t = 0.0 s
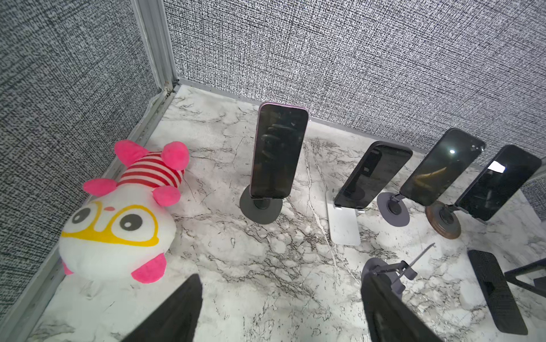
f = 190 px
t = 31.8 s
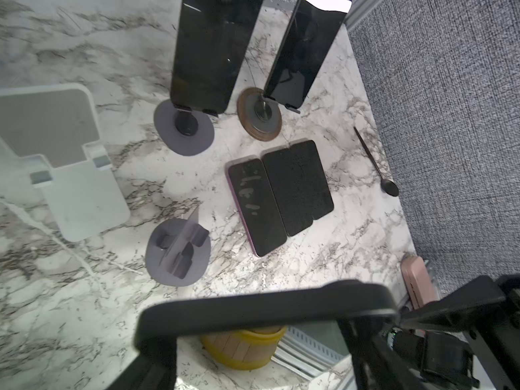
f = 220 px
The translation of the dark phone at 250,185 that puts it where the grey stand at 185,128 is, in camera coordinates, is 0.09 m left, 0.07 m up and 0.04 m back.
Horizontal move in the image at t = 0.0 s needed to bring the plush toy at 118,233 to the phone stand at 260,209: right.
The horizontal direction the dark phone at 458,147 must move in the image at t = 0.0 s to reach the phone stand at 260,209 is left.
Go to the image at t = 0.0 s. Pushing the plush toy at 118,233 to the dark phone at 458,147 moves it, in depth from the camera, farther
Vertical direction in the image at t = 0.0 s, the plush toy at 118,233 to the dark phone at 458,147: up.
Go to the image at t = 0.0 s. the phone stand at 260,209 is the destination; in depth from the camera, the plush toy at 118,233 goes farther
